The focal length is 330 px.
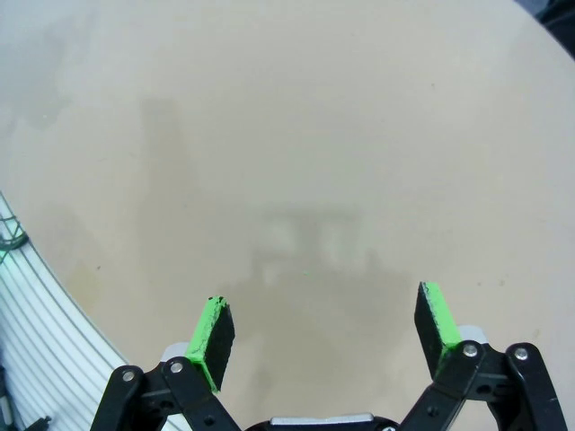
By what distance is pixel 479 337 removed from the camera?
9.3 centimetres

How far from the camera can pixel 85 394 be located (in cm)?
37.4

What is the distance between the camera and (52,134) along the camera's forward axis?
0.28 meters

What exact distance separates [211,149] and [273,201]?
0.07 metres

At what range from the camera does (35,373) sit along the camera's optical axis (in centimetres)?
38.2

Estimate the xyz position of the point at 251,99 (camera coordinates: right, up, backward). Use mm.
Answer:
(-38, 114, -289)

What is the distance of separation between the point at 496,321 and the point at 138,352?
339 millimetres

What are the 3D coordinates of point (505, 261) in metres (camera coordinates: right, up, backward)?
(0.208, -0.039, -0.270)

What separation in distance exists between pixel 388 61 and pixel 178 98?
0.692 feet

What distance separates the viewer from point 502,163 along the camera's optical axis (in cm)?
27.8

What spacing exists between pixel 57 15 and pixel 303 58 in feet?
1.22

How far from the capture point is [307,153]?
0.28 meters

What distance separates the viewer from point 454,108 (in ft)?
0.93

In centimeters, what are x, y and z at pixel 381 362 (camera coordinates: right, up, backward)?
(7.9, -12.4, -26.2)

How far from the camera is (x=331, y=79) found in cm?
29.0

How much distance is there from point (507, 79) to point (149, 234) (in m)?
0.41

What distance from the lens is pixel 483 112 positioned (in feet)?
0.93

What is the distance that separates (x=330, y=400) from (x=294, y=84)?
0.29 m
